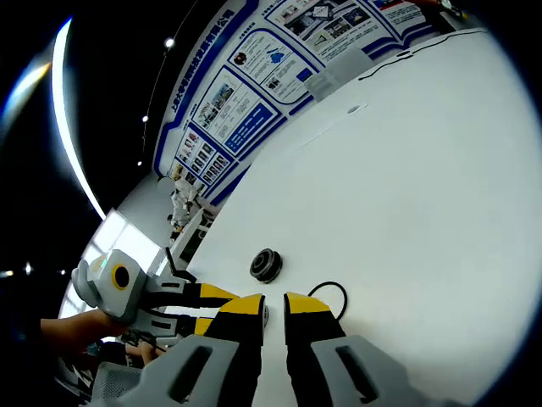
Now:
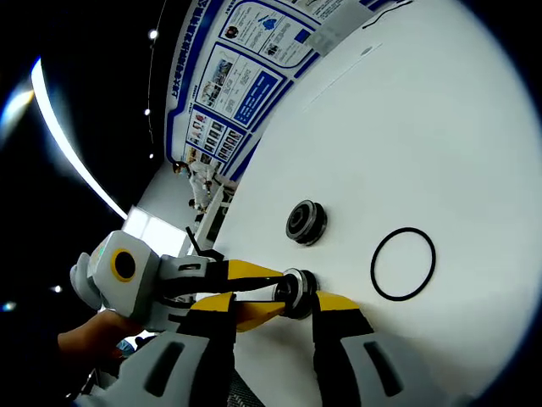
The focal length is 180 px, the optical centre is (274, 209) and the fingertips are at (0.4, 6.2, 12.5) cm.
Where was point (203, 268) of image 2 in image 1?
[181, 287]
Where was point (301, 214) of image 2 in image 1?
[262, 259]
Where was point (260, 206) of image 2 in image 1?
[233, 242]
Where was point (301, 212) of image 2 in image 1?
[262, 257]
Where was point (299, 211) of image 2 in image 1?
[261, 256]
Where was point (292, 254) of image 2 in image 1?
[252, 288]
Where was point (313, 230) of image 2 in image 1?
[269, 272]
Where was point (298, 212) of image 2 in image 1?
[260, 257]
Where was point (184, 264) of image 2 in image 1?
[166, 282]
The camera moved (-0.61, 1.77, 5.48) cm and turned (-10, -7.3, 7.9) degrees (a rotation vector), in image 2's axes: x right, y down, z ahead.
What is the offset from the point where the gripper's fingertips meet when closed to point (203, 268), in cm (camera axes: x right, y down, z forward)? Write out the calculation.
Same point in image 1: (181, 287)
Lens distortion: too large to triangulate
Depth ≈ 15.1 cm
Right of the camera ≈ -6.6 cm
Down from the camera ≈ 5.4 cm
Offset = (right, down, depth) - fingertips = (-6.6, 5.4, 15.1) - (0.4, 6.2, 12.5) = (-7.0, -0.8, 2.6) cm
Would the fingertips close on that exact spot? no
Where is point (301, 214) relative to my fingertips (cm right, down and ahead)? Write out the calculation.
Same point in image 1: (262, 259)
Lens distortion: too large to triangulate
Depth ≈ 16.7 cm
Right of the camera = (x - centre x) * depth / focal length = (301 - 274) * 16.7 / 180 = 2.5 cm
Down from the camera = (y - centre y) * depth / focal length = (214 - 209) * 16.7 / 180 = 0.5 cm
Offset = (right, down, depth) - fingertips = (2.5, 0.5, 16.7) - (0.4, 6.2, 12.5) = (2.1, -5.7, 4.2) cm
Would the fingertips close on that exact spot? no
